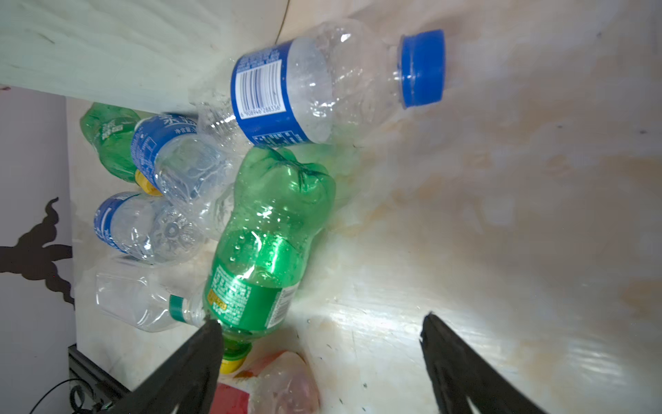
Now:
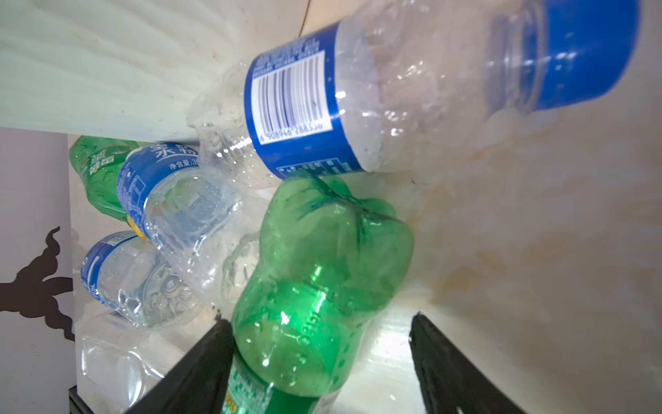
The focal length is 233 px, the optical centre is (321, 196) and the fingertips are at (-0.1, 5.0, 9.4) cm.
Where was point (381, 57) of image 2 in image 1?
[316, 66]
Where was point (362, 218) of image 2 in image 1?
[303, 174]
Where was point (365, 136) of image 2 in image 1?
[306, 116]
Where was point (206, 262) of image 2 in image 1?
[204, 198]
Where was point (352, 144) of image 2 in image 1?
[299, 121]
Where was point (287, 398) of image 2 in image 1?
[261, 291]
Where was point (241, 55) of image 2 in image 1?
[232, 47]
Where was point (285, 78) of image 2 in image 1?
[257, 75]
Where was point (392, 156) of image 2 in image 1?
[326, 130]
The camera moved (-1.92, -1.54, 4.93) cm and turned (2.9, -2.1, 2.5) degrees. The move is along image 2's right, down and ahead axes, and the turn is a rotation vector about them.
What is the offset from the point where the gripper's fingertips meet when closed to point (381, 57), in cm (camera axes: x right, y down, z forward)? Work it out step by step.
Match in image 1: (316, 66)
Lens distortion: small
Corrected for the turn = (316, 66) rotated by (-2.9, 2.1, -2.5) degrees = (319, 81)
Disparity in x = 319 - 381 = -62 px
Pixels from centre = 319 - 321 = -2 px
Depth = (focal length · move right - pixels from centre · move ahead) / disparity = (233 · (-1.92) - (-2) · 4.93) / (-62) = (-447.36 - (-9.86)) / (-62) = -437.5 / (-62) = 7.1 cm
Right of the camera ≈ 1.8 cm
Down from the camera ≈ -4.0 cm
Offset = (right, down, depth) - fingertips = (1.8, -4.0, 7.1) - (-0.1, 5.0, 9.4) = (1.9, -9.0, -2.3) cm
If I closed now, would that point be between the fingertips? no
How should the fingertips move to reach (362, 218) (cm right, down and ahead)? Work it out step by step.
Match in image 1: (303, 174)
Lens distortion: small
Corrected for the turn = (303, 174) rotated by (-2.9, 2.1, -2.5) degrees = (311, 186)
Disparity in x = 311 - 362 = -51 px
Pixels from centre = 311 - 321 = -10 px
Depth = (focal length · move right - pixels from centre · move ahead) / disparity = (233 · (-1.92) - (-10) · 4.93) / (-51) = (-447.36 - (-49.3)) / (-51) = -398.06 / (-51) = 7.8 cm
Right of the camera = (x - centre x) · depth / focal length = (362 - 321) · 7.8 / 233 = 1.4 cm
Down from the camera = (y - centre y) · depth / focal length = (218 - 196) · 7.8 / 233 = 0.7 cm
Offset = (right, down, depth) - fingertips = (1.4, 0.7, 7.8) - (-0.1, 5.0, 9.4) = (1.5, -4.3, -1.6) cm
If I closed now, would that point be between the fingertips? no
